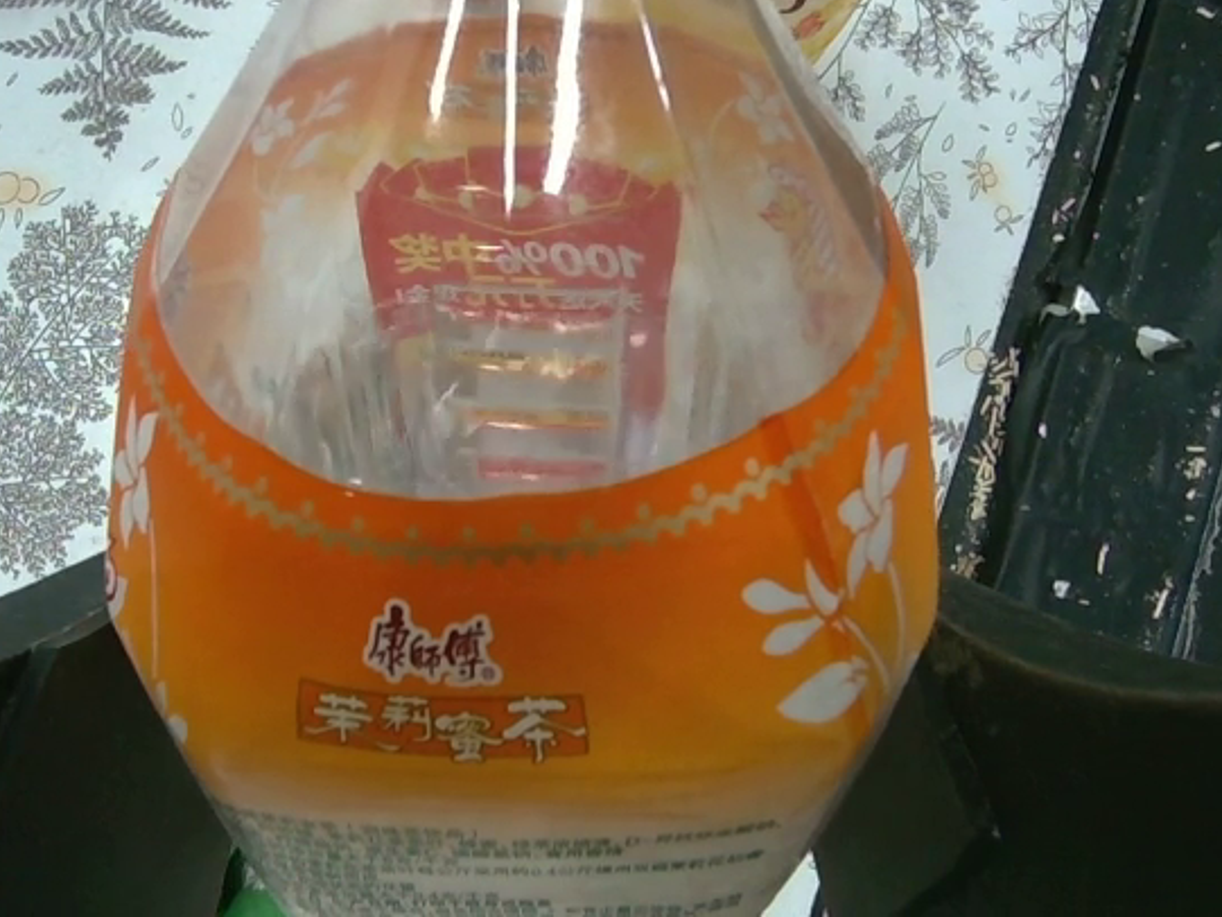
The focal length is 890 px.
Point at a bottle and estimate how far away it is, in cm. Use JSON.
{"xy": [520, 561], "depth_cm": 6.0}
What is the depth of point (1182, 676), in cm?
6.8
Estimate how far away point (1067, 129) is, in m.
0.308
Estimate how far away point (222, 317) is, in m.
0.073
